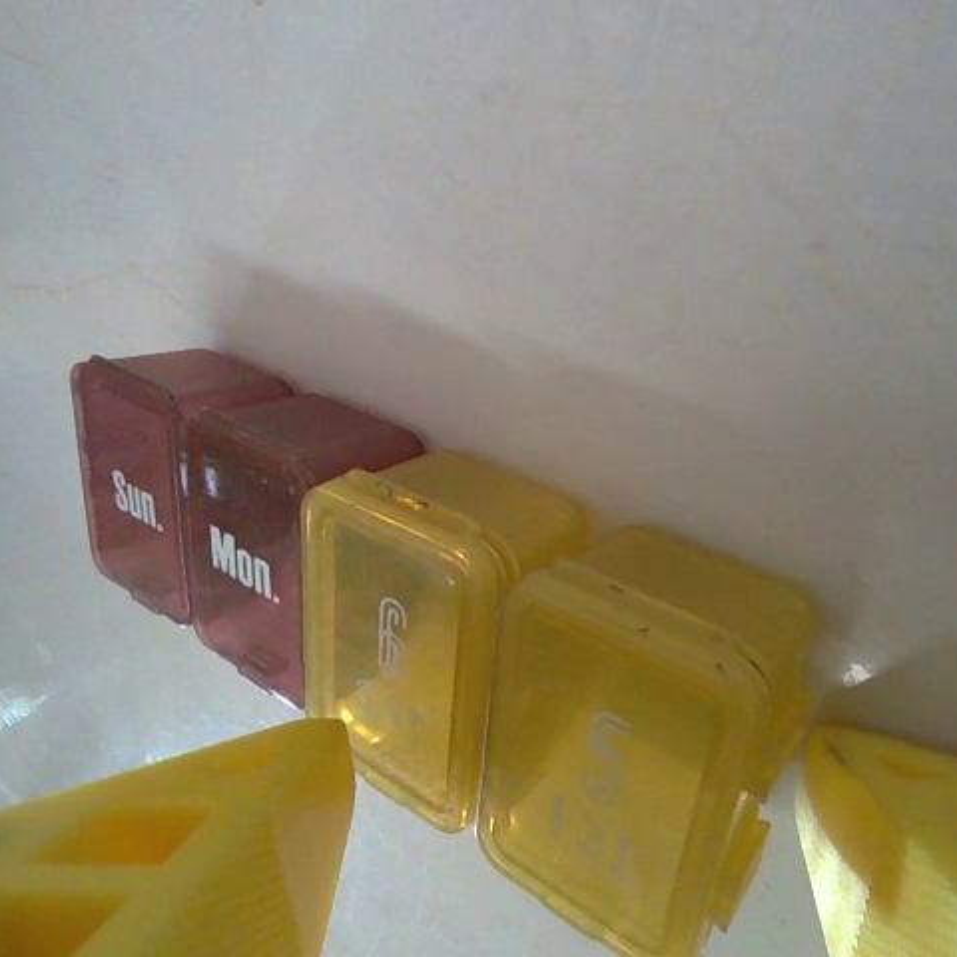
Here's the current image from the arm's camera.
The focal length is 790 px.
Give the fingertip-relative position of the reddish-brown container seen at (134,403), gripper frame.
6.4 cm left, 3.1 cm up, 3.6 cm forward.
